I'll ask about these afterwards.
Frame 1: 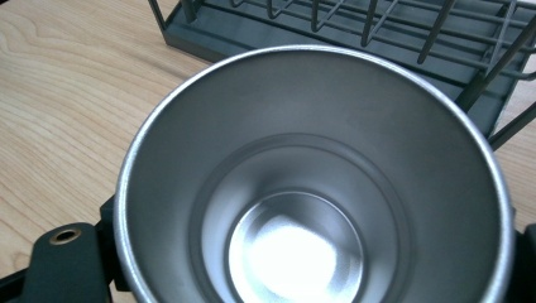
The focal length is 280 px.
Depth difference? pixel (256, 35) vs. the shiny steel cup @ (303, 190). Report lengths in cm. 7.0
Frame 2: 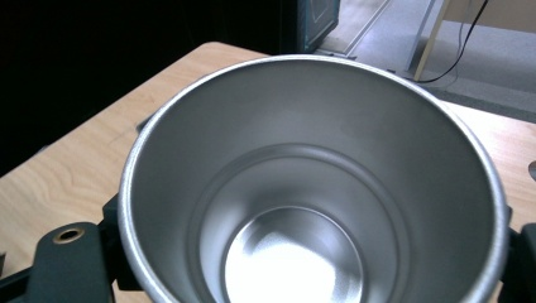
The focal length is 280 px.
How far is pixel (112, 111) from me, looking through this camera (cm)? 41.4
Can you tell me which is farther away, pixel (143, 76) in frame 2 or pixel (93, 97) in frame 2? pixel (143, 76) in frame 2
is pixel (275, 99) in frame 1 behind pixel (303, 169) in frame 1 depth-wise no
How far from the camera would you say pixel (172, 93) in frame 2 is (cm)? 43.5
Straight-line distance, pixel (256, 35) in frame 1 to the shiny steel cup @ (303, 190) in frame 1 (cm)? 12.1
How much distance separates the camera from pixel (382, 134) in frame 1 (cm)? 7.6
